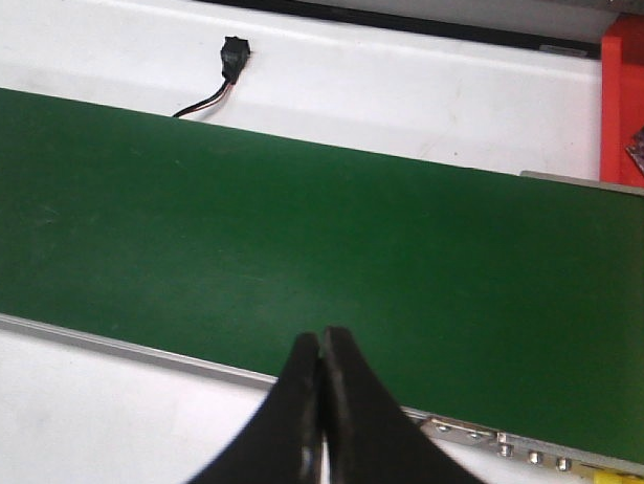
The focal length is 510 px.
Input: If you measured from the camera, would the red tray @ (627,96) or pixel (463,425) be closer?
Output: That's pixel (463,425).
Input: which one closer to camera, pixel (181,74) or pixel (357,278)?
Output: It's pixel (357,278).
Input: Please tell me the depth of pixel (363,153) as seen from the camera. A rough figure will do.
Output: Somewhere near 322mm.
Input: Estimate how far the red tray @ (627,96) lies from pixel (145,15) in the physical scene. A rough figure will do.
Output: It's about 422mm.
